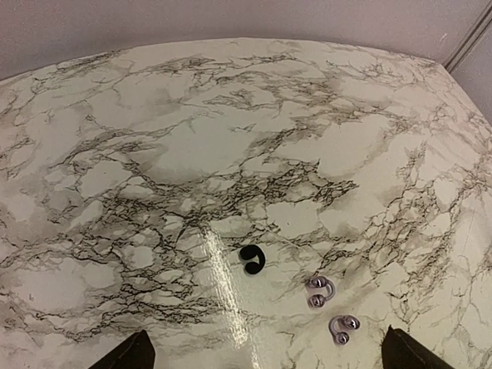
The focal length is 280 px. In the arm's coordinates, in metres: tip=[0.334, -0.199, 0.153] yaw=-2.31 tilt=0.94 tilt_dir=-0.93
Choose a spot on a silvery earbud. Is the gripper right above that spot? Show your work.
Silvery earbud: at (316, 301)
Where the gripper would land: (226, 345)
Gap right in the picture ≈ 0.080 m
Gap up in the picture ≈ 0.039 m
Picture right, in the arm's axes = (cos(yaw), sin(yaw)) = (cos(-2.31), sin(-2.31)) = (-0.674, -0.739)
Picture up, in the arm's axes = (-sin(yaw), cos(yaw)) = (0.739, -0.674)
Move = gap right × picture right + gap up × picture up = 0.080 × (-0.674, -0.739) + 0.039 × (0.739, -0.674) = (-0.025, -0.085) m
Goal = tip + move = (0.334, -0.199) + (-0.025, -0.085) = (0.309, -0.284) m
Distance to move = √((-0.025)² + (-0.085)²) = 0.089 m
Lined up (within 0.02 m)? 0.089 ≥ 0.02, so no
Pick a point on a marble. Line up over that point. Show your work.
Marble: at (146, 161)
Where the gripper would land: (226, 345)
Gap right in the picture ≈ -0.094 m
Gap up in the picture ≈ 0.176 m
Picture right, in the arm's axes = (cos(yaw), sin(yaw)) = (cos(-2.31), sin(-2.31)) = (-0.674, -0.739)
Picture up, in the arm's axes = (-sin(yaw), cos(yaw)) = (0.739, -0.674)
Move = gap right × picture right + gap up × picture up = -0.094 × (-0.674, -0.739) + 0.176 × (0.739, -0.674) = (0.193, -0.049) m
Goal = tip + move = (0.334, -0.199) + (0.193, -0.049) = (0.527, -0.248) m
Distance to move = √(0.193² + (-0.049)²) = 0.199 m
Lined up already (within 0.02 m)? 0.199 ≥ 0.02, so no
